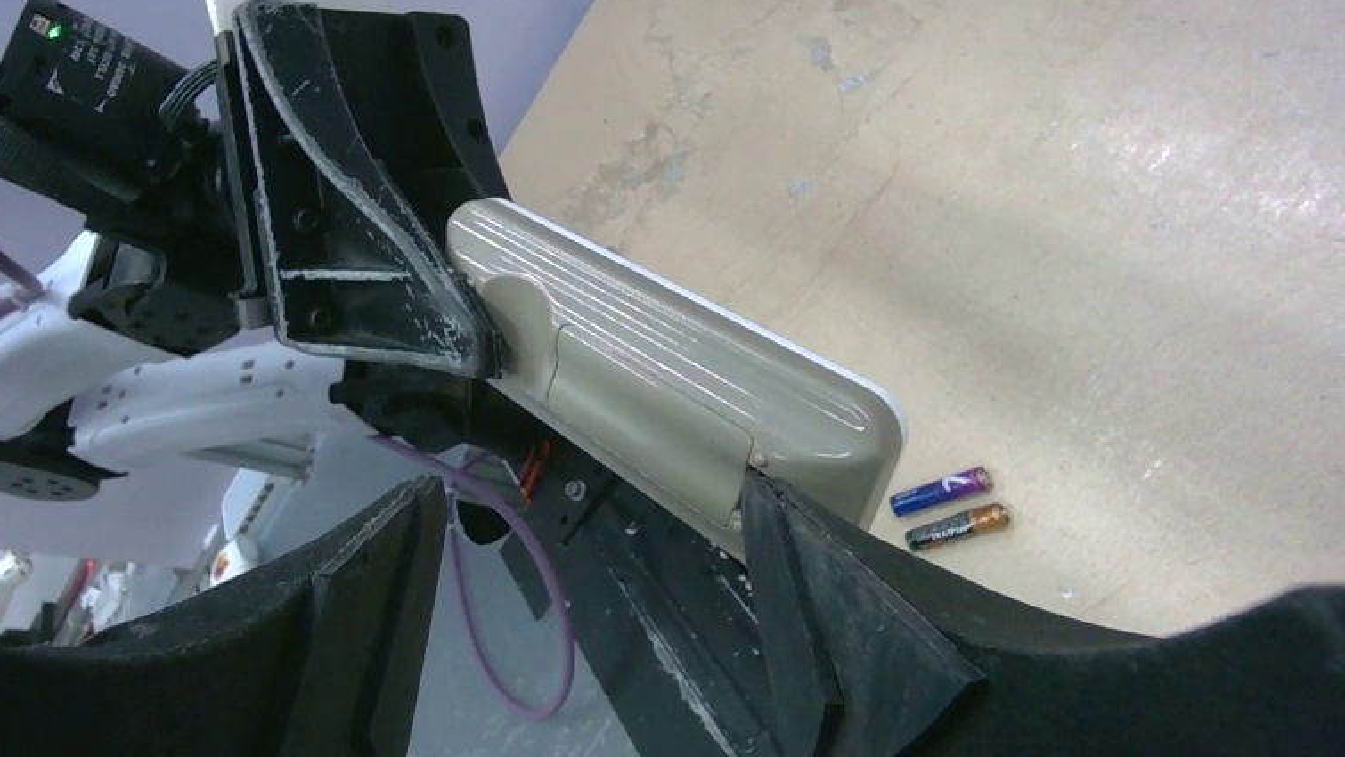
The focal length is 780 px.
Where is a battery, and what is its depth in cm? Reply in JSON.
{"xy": [970, 481], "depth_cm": 33.0}
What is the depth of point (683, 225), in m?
0.519
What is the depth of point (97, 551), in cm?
90.3
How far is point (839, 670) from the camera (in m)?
0.092
